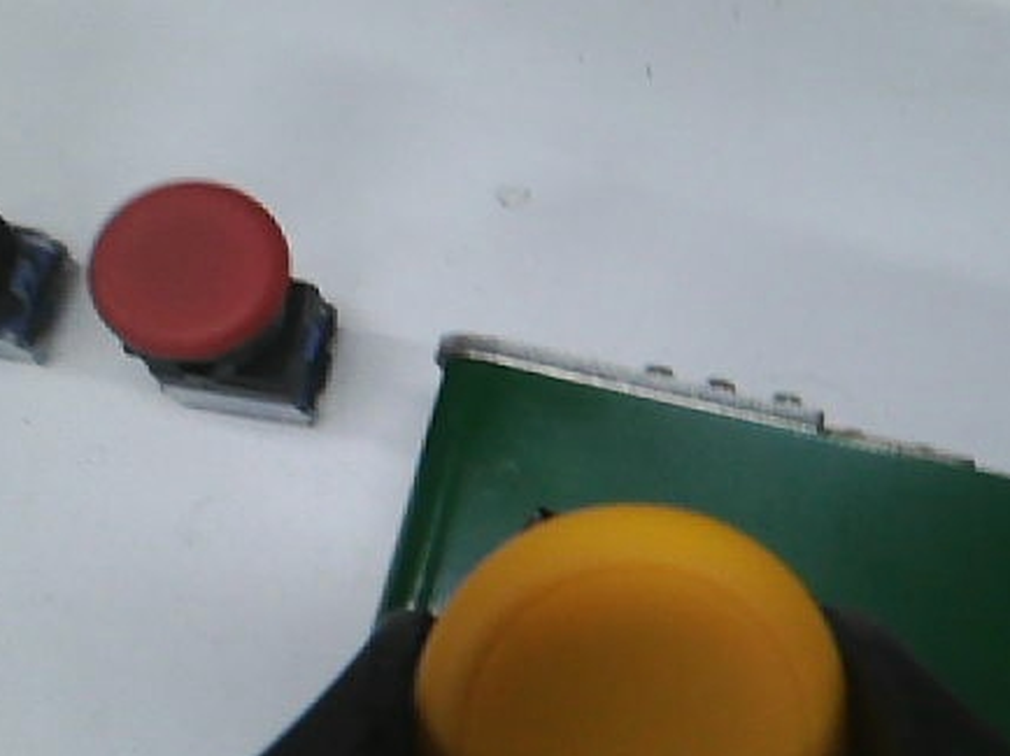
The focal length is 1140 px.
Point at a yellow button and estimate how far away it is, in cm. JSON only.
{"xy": [629, 687], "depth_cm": 10.0}
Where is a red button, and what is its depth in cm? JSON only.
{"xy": [189, 266], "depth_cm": 22.5}
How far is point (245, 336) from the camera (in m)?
0.226
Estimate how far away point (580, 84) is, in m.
0.325
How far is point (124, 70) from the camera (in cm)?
31.3
